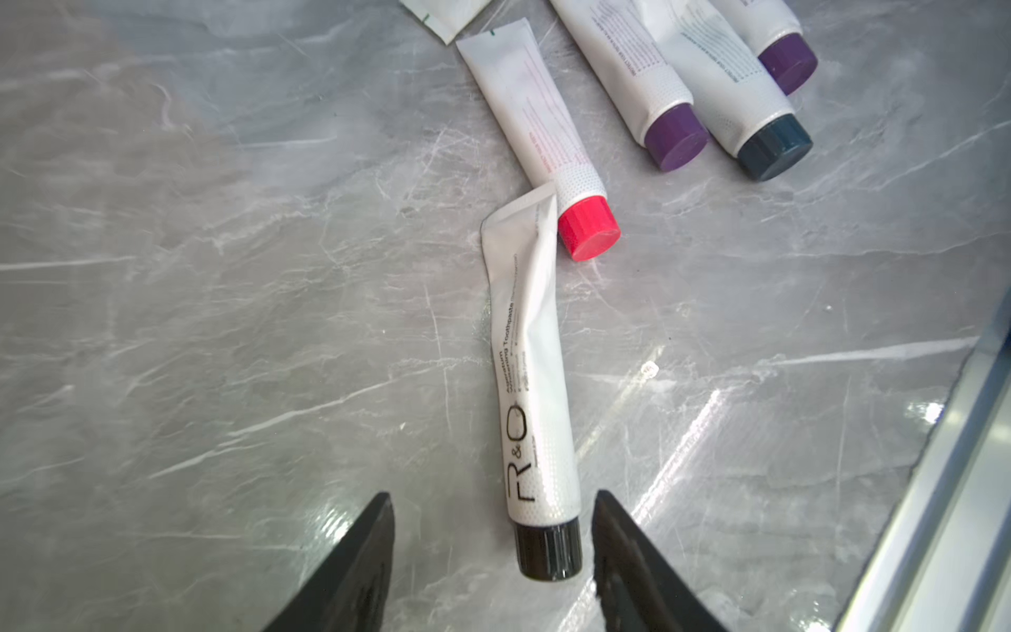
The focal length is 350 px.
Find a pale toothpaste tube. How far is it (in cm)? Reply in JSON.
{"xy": [500, 53], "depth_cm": 22.7}
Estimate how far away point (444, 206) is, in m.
0.208
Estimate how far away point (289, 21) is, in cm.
24.5
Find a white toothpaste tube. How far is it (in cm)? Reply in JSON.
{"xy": [644, 86], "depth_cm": 19.9}
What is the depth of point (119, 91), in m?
0.232
